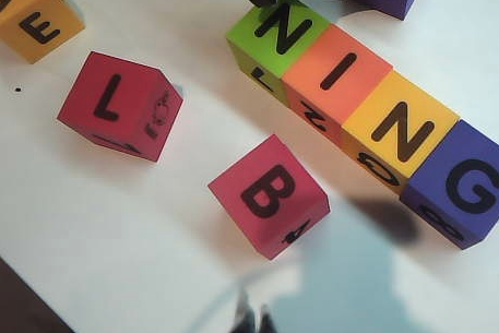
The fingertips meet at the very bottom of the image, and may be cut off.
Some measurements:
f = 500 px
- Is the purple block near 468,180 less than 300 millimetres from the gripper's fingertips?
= Yes
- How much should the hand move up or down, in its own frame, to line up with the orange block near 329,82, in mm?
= 52 down
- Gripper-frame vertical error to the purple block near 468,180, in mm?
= 88 down
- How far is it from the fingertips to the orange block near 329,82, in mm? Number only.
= 224
